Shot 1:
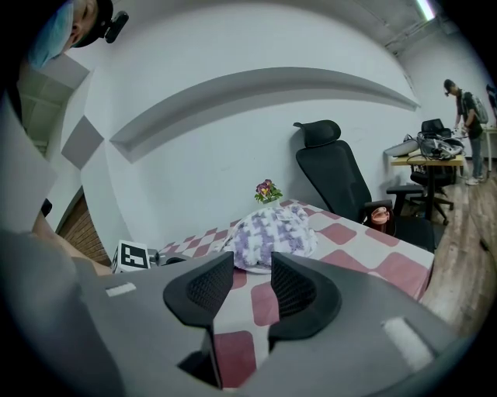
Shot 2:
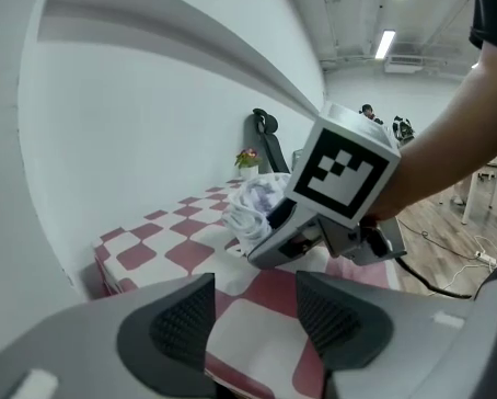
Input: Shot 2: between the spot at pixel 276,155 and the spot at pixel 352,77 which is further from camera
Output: The spot at pixel 352,77.
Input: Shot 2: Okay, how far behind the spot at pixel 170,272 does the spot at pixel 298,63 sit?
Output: Approximately 1.27 m.
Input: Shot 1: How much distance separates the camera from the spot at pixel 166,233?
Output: Approximately 0.64 m.
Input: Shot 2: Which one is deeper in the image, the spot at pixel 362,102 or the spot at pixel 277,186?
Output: The spot at pixel 362,102.
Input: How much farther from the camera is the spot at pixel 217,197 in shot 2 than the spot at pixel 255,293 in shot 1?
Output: 0.40 m.
